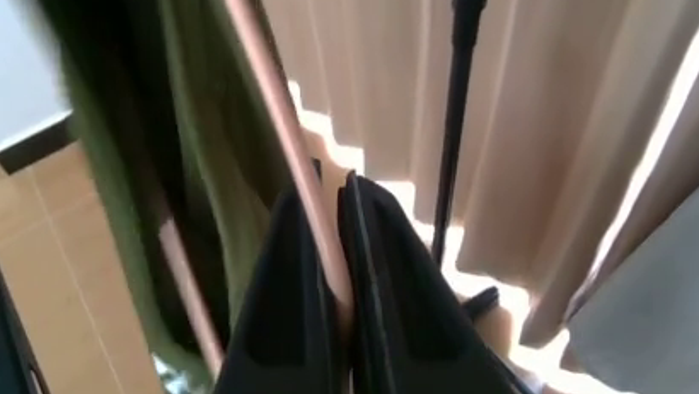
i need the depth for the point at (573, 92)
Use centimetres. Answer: 70.2
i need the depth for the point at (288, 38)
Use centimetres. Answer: 121.6
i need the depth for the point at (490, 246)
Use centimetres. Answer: 113.5
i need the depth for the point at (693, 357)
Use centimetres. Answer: 54.2
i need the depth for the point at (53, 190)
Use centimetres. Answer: 159.9
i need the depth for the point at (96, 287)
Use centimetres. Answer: 136.3
